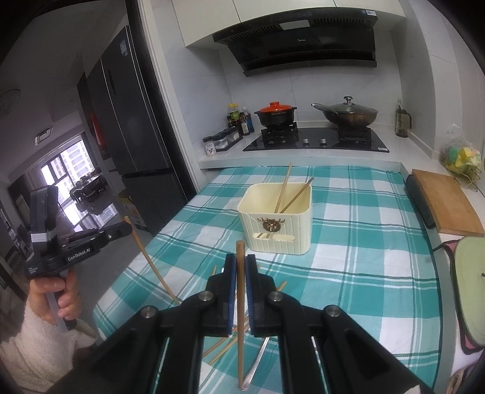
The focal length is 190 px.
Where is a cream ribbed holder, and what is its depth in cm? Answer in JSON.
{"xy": [292, 238], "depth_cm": 38.5}
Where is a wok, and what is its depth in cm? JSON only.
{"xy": [351, 115], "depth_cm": 65.3}
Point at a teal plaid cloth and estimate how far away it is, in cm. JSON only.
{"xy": [369, 263], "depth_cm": 32.5}
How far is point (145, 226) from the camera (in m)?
1.90
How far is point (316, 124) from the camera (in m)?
1.08
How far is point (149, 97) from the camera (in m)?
0.77
